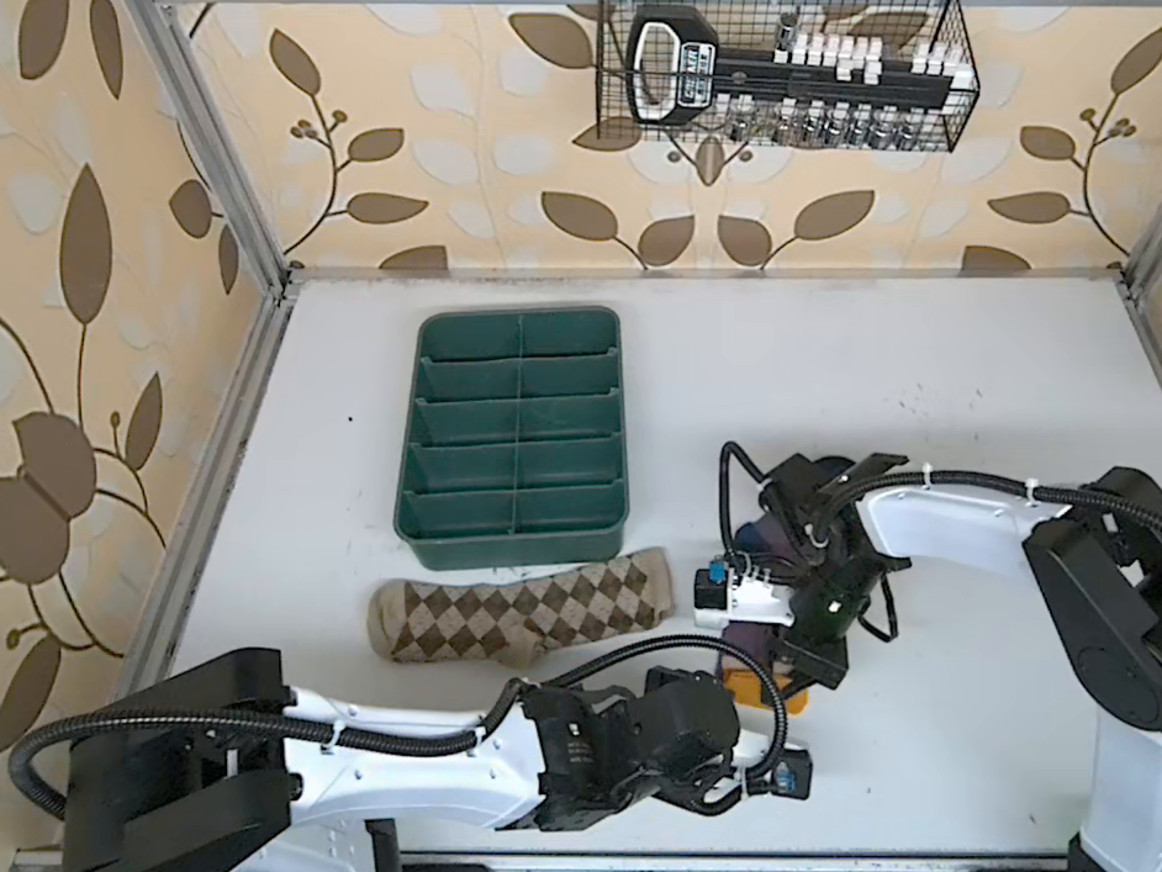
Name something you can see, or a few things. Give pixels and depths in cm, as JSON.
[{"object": "green plastic divided tray", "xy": [513, 452], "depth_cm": 97.0}, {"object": "black white tool in basket", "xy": [679, 72], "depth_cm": 85.1}]
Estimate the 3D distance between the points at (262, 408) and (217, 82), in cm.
38.6
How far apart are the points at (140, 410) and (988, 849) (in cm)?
92.7
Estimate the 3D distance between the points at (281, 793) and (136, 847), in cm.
6.9
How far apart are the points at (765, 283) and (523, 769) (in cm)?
79.4
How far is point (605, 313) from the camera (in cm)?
107.7
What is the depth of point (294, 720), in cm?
46.7
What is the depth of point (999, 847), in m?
0.784
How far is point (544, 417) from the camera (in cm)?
103.6
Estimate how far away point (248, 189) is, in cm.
115.3
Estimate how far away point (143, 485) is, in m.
0.975
